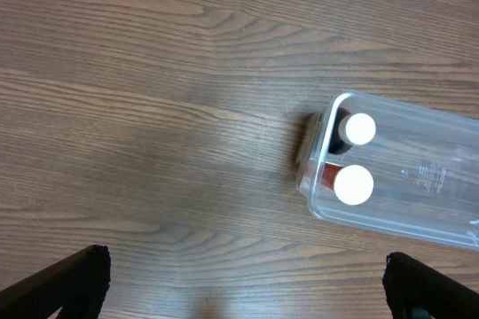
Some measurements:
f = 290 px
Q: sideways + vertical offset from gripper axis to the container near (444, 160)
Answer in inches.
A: 11 to the right, then 4 down
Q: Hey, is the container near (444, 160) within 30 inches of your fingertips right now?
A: Yes
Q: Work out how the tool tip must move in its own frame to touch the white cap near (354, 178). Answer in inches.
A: 4 to the right, then 2 down, then 6 forward
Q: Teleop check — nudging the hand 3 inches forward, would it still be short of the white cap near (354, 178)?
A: Yes
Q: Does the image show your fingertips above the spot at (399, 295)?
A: Yes
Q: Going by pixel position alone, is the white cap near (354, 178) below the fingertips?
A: No
